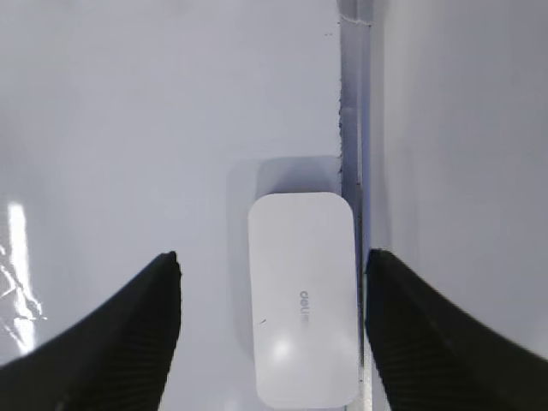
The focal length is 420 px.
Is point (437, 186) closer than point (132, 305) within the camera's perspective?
No

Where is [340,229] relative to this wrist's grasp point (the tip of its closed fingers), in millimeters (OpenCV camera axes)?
(39, -2, 128)

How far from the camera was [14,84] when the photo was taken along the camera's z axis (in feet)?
0.90

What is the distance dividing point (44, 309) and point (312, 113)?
0.735 feet

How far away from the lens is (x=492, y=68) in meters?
0.27

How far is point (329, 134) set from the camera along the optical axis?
0.27 meters

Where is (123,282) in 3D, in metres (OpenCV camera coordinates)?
(-0.103, 0.062, 0.285)

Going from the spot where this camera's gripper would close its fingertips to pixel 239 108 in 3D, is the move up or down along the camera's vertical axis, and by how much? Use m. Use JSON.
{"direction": "up", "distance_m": 0.078}

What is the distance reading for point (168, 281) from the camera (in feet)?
0.34

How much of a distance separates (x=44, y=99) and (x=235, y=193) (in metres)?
0.14

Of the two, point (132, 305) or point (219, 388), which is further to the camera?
point (219, 388)

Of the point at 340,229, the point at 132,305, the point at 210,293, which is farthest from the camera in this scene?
the point at 210,293

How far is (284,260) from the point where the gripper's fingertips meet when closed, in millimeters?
129

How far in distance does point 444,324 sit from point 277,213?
172 mm

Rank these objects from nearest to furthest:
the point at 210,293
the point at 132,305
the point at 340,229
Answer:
the point at 132,305 < the point at 340,229 < the point at 210,293

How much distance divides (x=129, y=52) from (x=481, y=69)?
0.733 feet

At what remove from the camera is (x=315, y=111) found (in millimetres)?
269

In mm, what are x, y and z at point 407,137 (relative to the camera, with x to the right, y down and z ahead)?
(85, -34, 273)

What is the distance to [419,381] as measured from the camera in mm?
84

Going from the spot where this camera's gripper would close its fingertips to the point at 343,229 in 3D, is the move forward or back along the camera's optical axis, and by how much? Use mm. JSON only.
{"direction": "forward", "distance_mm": 129}

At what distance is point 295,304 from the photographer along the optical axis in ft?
0.82

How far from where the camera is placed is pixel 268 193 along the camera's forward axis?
27.6 cm

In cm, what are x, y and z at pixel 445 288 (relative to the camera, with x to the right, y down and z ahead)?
(11.3, 6.6, 28.2)

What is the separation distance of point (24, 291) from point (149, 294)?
24.6 centimetres

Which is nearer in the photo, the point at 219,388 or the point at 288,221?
the point at 288,221

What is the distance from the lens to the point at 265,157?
27.3 cm

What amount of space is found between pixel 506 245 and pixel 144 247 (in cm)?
24.0
